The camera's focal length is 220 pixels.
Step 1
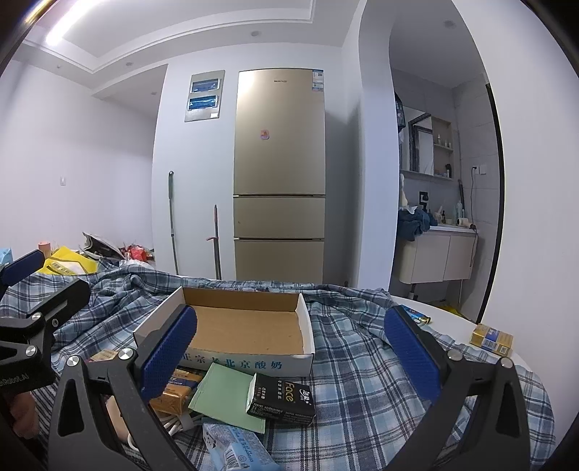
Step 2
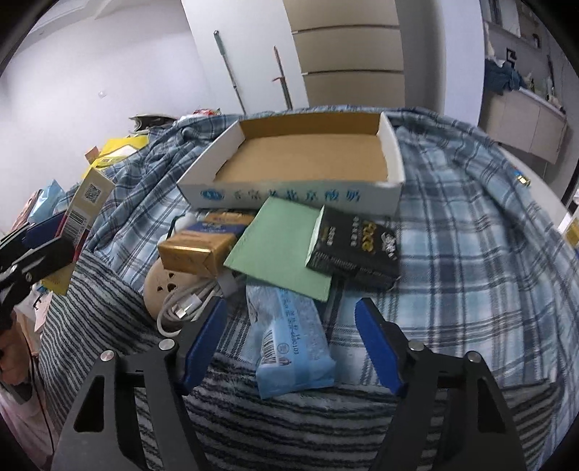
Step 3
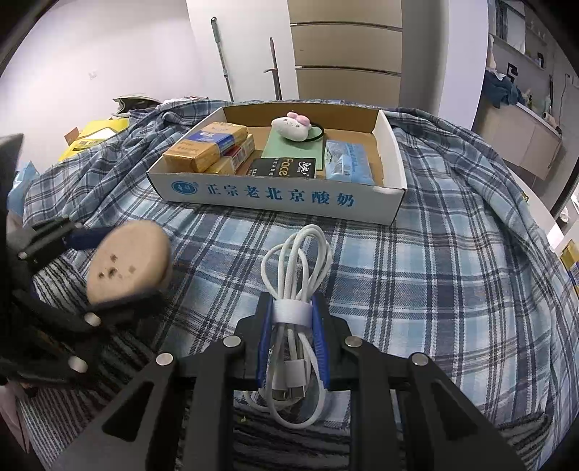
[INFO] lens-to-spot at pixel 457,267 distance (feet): 0.5
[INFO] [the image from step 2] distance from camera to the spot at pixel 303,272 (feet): 0.5
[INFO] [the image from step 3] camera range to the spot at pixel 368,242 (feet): 0.5
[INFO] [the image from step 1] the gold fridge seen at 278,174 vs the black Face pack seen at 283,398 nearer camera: black Face pack
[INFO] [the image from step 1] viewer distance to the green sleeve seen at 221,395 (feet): 0.6
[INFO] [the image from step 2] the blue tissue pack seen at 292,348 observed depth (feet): 0.3
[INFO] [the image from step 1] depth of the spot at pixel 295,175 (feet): 4.0
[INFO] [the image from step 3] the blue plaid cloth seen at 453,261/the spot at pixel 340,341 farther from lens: blue plaid cloth seen at 453,261
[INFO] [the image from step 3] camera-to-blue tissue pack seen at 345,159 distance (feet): 0.6
